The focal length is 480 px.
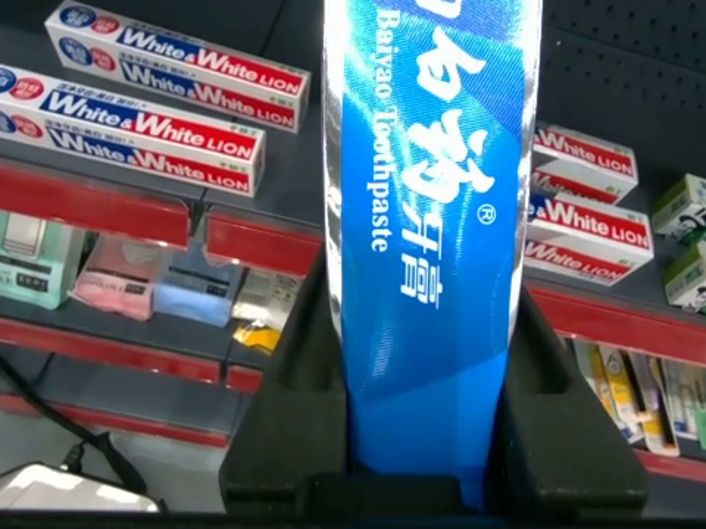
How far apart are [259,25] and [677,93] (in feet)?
1.596

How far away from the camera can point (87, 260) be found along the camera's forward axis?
0.747 m

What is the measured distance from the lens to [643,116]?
1.844 feet

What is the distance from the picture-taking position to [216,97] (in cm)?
42.4

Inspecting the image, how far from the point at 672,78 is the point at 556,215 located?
0.323 m

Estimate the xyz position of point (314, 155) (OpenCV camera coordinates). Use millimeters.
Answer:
(-36, -97, 430)

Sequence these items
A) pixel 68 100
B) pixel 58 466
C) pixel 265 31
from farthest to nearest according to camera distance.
pixel 58 466, pixel 265 31, pixel 68 100

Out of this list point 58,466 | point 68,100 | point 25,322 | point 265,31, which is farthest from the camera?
point 58,466

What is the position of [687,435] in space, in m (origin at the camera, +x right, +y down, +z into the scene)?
(0.568, 0.292, 0.814)

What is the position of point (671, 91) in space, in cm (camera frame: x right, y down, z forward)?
(37.3, -20.3, 56.2)

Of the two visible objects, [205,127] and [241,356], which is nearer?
[205,127]

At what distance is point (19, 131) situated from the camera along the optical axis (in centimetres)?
37.3

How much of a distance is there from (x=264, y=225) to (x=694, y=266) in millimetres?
362

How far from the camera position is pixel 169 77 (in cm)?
41.6

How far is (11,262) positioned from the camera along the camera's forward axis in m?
0.711

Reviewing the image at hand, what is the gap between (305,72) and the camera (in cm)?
42.1

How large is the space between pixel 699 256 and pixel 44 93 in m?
0.532

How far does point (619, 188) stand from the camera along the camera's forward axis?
0.426m

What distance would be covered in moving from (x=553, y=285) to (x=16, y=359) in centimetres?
113.9

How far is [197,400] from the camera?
3.601ft

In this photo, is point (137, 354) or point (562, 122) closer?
point (562, 122)

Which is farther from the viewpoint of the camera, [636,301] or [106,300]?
[106,300]

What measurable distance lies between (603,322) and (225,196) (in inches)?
13.38
